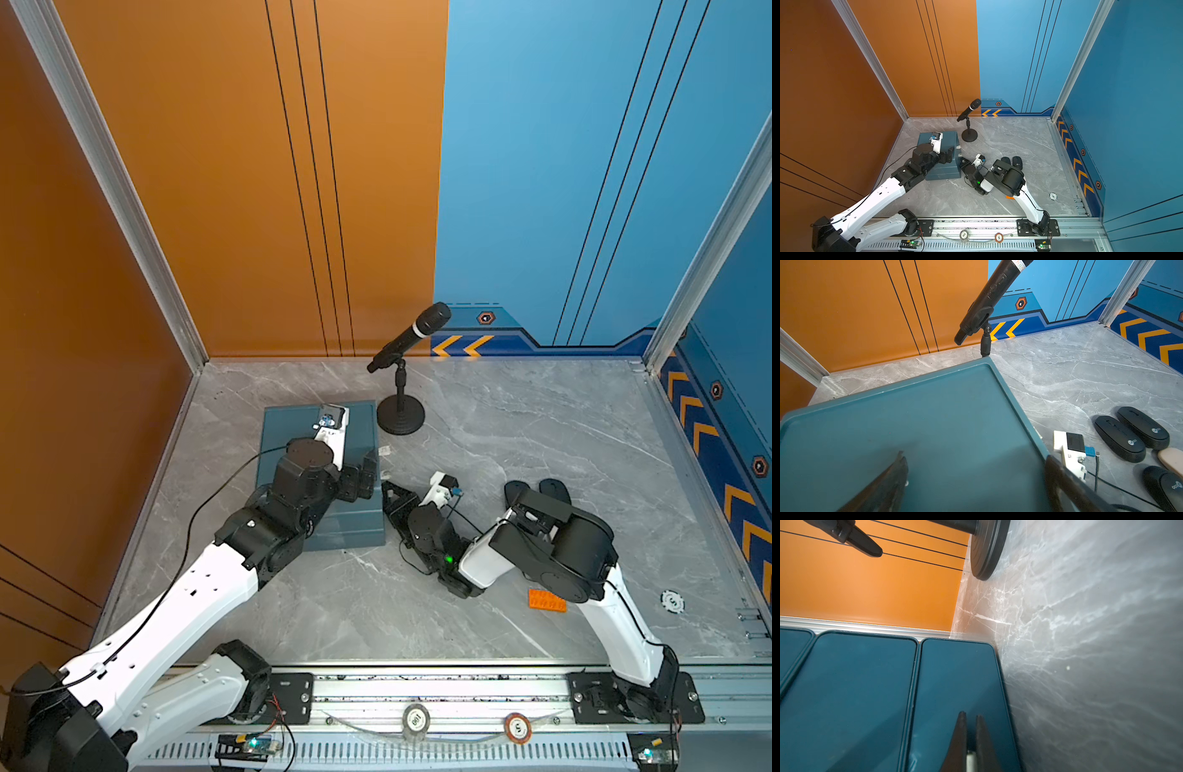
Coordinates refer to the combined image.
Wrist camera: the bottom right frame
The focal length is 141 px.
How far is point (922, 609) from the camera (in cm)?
59.0
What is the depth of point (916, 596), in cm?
53.6
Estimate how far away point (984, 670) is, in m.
0.130
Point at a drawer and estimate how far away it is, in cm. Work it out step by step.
Location: (954, 683)
Endpoints: (915, 705), (1006, 705)
Apparent size = 1006 − 915 = 91 px
Physical size ≈ 7.1 cm
Depth = focal length × physical size / apparent size = 141 × 7.1 / 91 = 11.0 cm
